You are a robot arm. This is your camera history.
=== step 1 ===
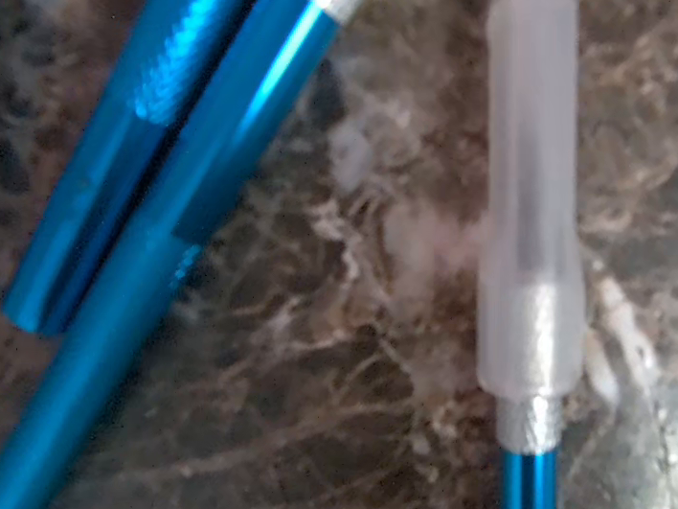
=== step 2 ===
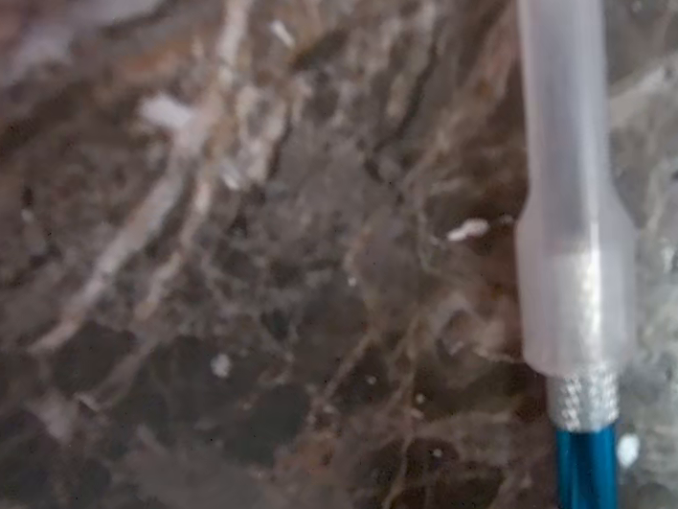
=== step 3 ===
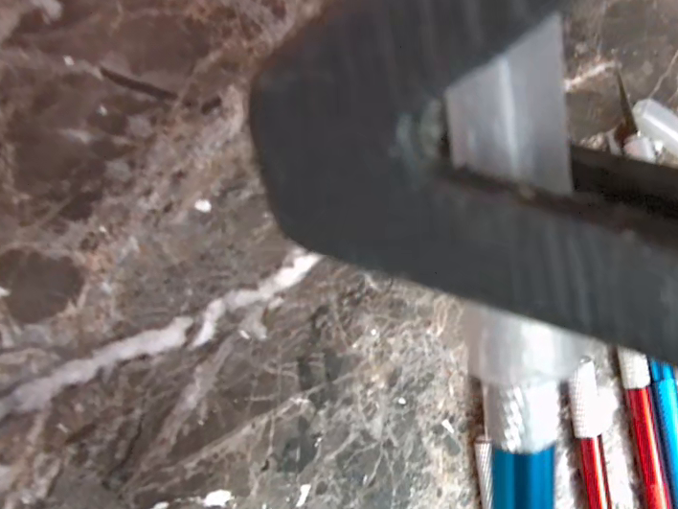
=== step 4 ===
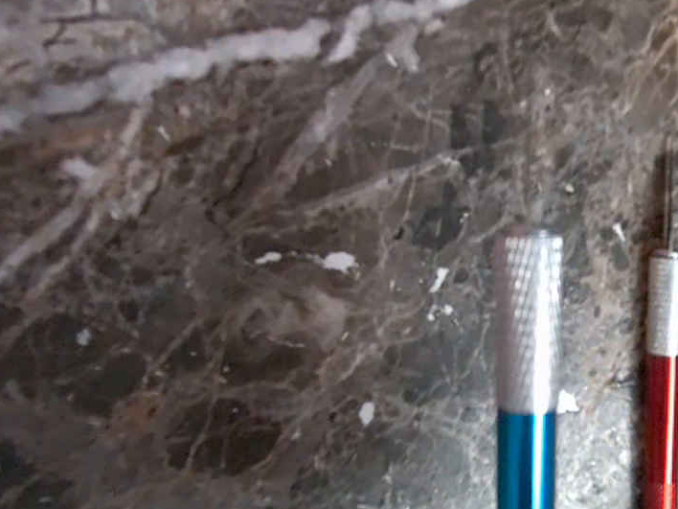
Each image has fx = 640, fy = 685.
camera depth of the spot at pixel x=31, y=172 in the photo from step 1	3.6 inches.
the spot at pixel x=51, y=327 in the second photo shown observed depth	3.6 inches.
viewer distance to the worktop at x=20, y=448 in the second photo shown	3.8 inches.
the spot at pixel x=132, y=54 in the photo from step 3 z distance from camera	7.1 inches.
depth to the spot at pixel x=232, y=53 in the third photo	7.1 inches.
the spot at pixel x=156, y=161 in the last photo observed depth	5.2 inches.
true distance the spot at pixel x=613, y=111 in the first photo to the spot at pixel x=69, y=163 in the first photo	2.4 inches.
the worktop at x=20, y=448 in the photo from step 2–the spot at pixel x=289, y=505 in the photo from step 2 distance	1.4 inches.
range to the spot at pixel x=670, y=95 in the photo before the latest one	7.4 inches.
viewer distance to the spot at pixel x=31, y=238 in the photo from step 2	3.4 inches.
